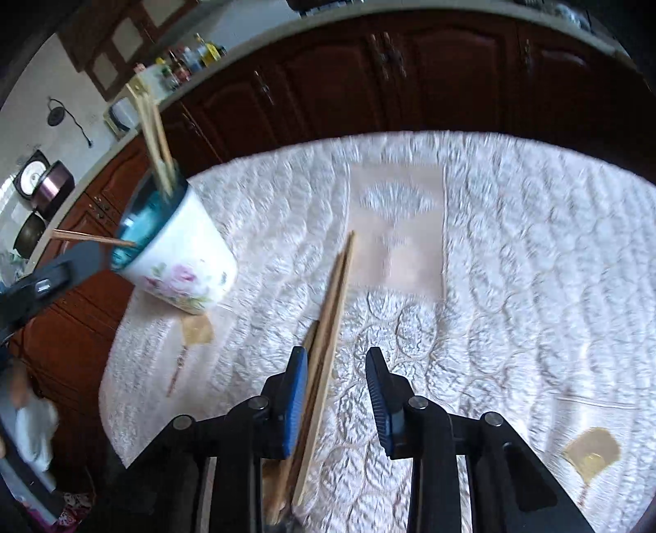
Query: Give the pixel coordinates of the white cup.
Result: (185, 263)
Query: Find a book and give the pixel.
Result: This photo doesn't show any book.
